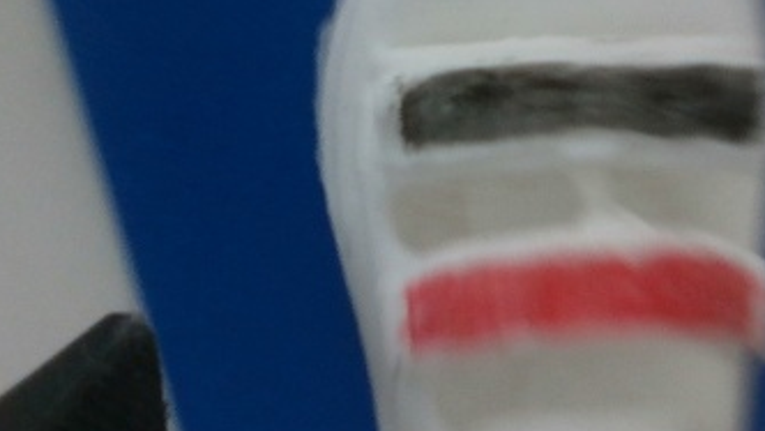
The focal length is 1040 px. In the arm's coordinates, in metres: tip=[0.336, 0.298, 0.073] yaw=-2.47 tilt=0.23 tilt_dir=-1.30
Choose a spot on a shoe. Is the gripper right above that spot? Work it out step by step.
Shoe: at (572, 164)
Where the gripper would land: (458, 331)
Gap right in the image ≈ 0.018 m
Gap up in the image ≈ 0.020 m
Image right, in the arm's axes = (cos(yaw), sin(yaw)) = (cos(-2.47), sin(-2.47)) = (-0.783, -0.622)
Image up, in the arm's axes = (-sin(yaw), cos(yaw)) = (0.622, -0.783)
Move = gap right × image right + gap up × image up = 0.018 × (-0.783, -0.622) + 0.020 × (0.622, -0.783) = (-0.002, -0.027) m
New position = tip + move = (0.336, 0.298) + (-0.002, -0.027) = (0.334, 0.271) m
Length of the move = √((-0.002)² + (-0.027)²) = 0.027 m
Lined up (within 0.02 m)? 0.027 ≥ 0.02, so no
